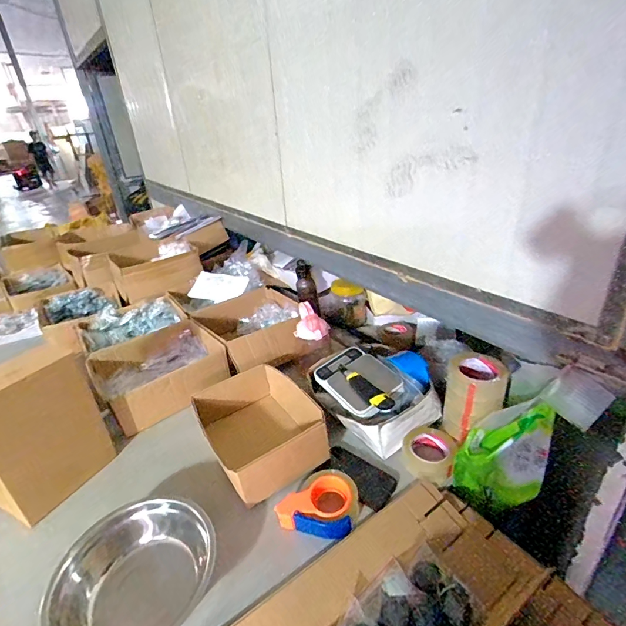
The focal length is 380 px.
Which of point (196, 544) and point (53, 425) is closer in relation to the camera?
point (196, 544)

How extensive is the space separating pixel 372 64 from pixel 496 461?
894mm

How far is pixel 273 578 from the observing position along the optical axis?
0.650 meters

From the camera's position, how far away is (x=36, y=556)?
27.19 inches

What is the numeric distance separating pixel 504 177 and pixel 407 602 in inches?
26.76

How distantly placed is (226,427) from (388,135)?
75.4 centimetres

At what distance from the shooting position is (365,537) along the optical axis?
2.208 feet

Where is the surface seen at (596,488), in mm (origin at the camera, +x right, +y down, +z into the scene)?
(511, 317, 679)

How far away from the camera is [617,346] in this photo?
1.863ft

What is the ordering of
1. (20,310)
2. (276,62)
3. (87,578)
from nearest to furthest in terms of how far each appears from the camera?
(87,578) < (276,62) < (20,310)

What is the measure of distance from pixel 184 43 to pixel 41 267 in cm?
113.7

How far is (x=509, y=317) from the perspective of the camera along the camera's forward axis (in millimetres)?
700

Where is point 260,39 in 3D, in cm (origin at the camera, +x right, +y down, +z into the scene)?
(-15.4, -80.0, 110.1)

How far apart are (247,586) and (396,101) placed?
0.965 meters

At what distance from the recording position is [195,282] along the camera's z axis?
4.664ft

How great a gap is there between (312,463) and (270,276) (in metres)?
0.917

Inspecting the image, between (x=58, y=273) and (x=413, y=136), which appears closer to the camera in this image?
(x=413, y=136)

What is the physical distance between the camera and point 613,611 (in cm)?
69.2

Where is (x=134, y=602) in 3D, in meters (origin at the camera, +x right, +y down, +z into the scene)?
(-0.288, 0.466, 0.606)

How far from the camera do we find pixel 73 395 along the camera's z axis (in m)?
0.775

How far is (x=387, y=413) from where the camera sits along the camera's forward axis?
0.855 meters

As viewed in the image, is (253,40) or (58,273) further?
(58,273)

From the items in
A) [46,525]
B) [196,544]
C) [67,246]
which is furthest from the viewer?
[67,246]
